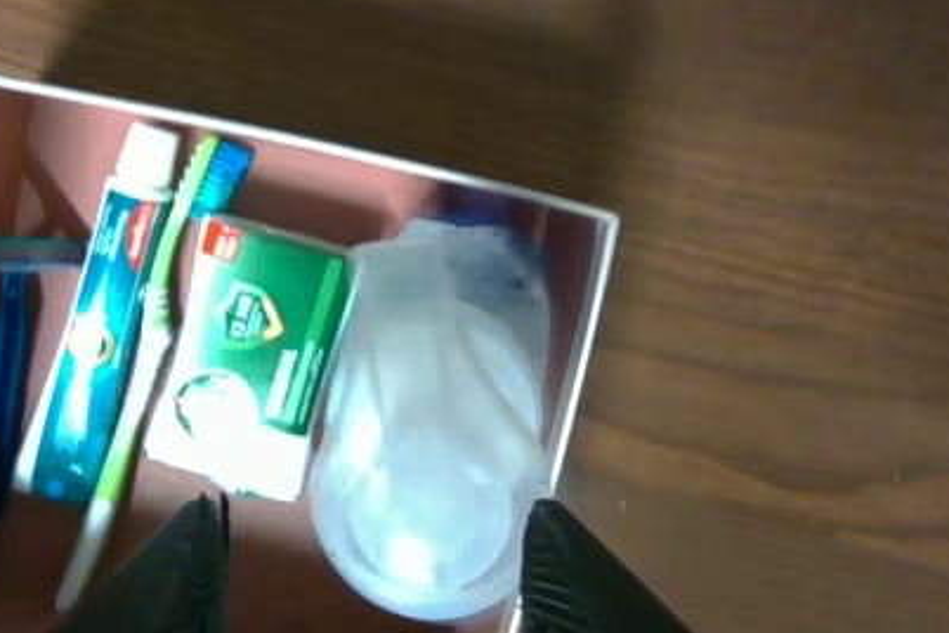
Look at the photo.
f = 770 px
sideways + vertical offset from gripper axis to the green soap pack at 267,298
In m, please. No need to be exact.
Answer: Left 0.03 m and down 0.04 m.
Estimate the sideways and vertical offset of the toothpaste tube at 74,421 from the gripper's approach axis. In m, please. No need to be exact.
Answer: Left 0.11 m and down 0.09 m.
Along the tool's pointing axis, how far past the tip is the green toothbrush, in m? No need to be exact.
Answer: About 0.18 m.
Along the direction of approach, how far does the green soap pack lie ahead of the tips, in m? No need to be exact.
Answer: About 0.15 m.
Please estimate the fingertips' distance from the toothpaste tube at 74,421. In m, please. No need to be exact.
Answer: About 0.21 m.
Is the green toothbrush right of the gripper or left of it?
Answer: Left.
